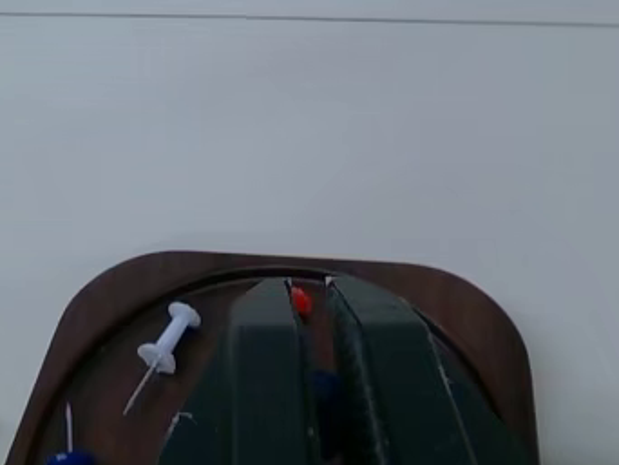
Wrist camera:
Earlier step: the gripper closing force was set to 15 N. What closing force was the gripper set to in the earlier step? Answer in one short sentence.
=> The gripper closing force was set to 15 N.
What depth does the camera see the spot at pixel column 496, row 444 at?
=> approximately 64 mm
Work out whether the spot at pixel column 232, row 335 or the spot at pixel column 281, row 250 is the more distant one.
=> the spot at pixel column 281, row 250
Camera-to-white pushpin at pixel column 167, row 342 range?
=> approximately 138 mm
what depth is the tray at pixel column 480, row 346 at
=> approximately 135 mm
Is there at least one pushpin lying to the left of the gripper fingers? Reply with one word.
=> Yes
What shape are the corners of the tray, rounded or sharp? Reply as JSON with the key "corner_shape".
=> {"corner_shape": "rounded"}
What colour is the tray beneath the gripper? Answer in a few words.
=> Dark brown
